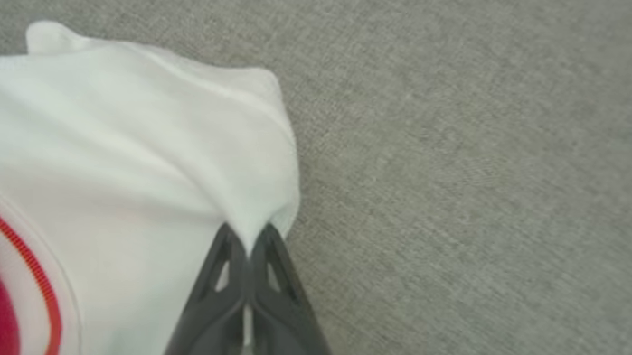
- the spot at pixel column 519, row 116 observed depth: 160 mm
- the spot at pixel column 248, row 19 camera depth: 154 mm
- the spot at pixel column 600, row 319 depth estimate: 151 mm
- the spot at pixel column 305, row 262 depth value: 142 mm
- depth at the spot at pixel column 385, row 18: 160 mm
- the spot at pixel column 585, row 155 ↔ the spot at pixel column 305, row 262 distance: 97 mm
